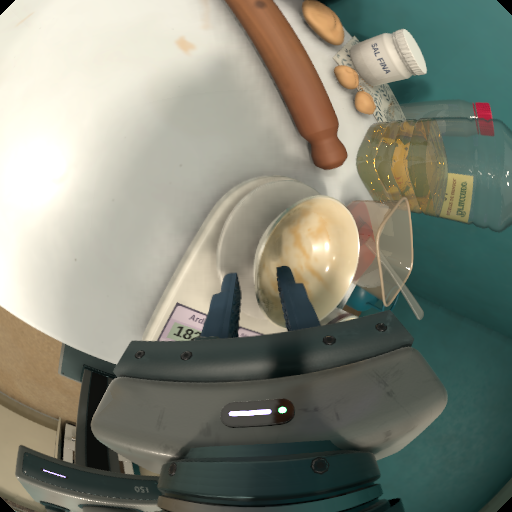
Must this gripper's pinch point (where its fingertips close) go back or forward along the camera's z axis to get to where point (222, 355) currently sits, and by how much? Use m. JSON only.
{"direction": "back", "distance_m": 0.096}

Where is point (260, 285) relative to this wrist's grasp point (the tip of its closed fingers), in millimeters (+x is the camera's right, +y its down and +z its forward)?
(2, 5, 8)

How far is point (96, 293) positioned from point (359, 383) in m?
0.210

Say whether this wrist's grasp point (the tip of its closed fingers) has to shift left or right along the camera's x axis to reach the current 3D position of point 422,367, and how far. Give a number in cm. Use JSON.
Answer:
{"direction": "right", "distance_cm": 4.8}

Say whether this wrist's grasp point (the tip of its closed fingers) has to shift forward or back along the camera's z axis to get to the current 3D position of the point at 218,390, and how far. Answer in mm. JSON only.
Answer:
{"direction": "back", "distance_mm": 111}

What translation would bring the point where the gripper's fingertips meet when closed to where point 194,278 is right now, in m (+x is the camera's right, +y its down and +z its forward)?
(-0.054, 0.000, 0.013)

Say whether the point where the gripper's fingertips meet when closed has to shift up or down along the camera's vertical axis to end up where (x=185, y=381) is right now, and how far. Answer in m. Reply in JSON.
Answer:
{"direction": "down", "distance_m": 0.022}

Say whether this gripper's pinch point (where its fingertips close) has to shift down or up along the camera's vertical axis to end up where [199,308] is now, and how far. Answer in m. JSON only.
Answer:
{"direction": "down", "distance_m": 0.029}

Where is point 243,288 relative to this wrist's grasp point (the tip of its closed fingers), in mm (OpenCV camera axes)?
(-13, 10, 24)

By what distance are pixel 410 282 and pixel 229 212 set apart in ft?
6.196

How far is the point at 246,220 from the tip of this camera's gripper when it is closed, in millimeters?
50

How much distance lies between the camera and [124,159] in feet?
0.467

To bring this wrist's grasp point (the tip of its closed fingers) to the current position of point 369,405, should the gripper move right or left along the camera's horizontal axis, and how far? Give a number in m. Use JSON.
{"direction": "right", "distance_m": 0.027}

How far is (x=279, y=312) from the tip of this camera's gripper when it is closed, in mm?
38

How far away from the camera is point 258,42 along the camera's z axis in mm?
137

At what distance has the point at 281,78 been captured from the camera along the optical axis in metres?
0.158

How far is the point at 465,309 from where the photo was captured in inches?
41.58

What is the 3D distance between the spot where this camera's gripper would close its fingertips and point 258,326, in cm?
8.4

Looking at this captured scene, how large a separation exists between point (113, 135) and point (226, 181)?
116mm

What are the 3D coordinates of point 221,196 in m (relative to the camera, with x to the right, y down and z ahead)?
(-0.033, -0.056, 0.194)
